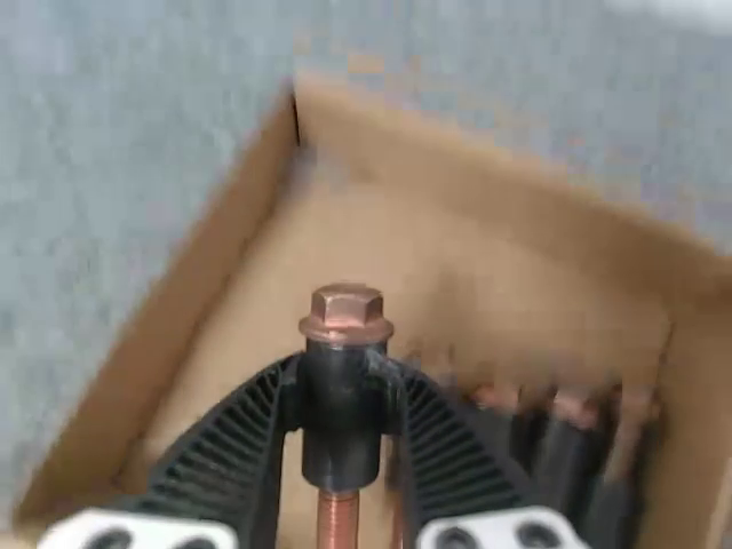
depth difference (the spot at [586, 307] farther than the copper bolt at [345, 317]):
3.9 inches
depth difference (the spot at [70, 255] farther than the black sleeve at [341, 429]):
4.3 inches
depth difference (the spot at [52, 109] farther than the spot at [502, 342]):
1.7 inches
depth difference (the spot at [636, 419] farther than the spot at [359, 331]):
2.6 inches
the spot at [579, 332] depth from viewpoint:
8.3 inches
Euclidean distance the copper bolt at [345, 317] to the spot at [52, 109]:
8.6 inches
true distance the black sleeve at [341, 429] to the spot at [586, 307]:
5.5 inches
